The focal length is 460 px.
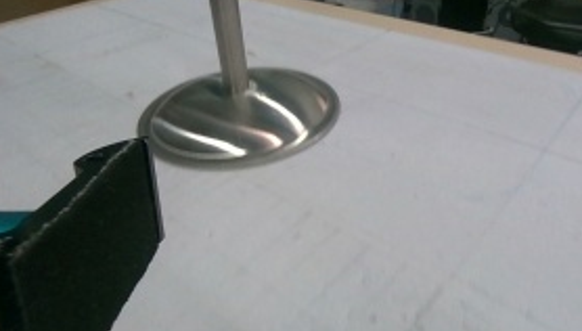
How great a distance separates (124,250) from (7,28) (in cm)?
60.5

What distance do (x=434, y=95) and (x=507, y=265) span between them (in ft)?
0.573

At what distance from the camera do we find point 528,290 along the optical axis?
19.7 centimetres

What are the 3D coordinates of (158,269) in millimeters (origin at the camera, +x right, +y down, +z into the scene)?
(-63, 49, 226)

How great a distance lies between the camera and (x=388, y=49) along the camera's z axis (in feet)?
1.423

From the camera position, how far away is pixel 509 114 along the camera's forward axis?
318mm

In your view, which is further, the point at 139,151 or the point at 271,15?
the point at 271,15

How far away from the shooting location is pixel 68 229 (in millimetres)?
67

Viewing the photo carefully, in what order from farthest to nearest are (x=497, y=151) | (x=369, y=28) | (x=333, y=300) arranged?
(x=369, y=28), (x=497, y=151), (x=333, y=300)

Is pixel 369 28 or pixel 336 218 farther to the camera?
pixel 369 28

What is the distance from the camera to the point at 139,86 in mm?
392

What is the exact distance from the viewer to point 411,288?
20.4 centimetres

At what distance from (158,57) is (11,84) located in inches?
5.12

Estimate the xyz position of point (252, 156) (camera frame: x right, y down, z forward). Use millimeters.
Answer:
(-24, -6, 294)

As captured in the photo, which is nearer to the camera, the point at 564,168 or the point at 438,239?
the point at 438,239

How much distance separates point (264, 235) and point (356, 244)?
0.157ft

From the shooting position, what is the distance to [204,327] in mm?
198

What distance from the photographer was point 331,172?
0.278 metres

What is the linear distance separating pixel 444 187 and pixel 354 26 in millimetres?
287

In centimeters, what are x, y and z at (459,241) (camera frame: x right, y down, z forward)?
(8.5, 3.8, 22.4)

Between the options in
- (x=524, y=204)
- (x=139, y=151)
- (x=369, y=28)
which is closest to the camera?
(x=139, y=151)

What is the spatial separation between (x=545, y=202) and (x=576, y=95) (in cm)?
14.4

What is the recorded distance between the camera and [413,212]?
0.244m
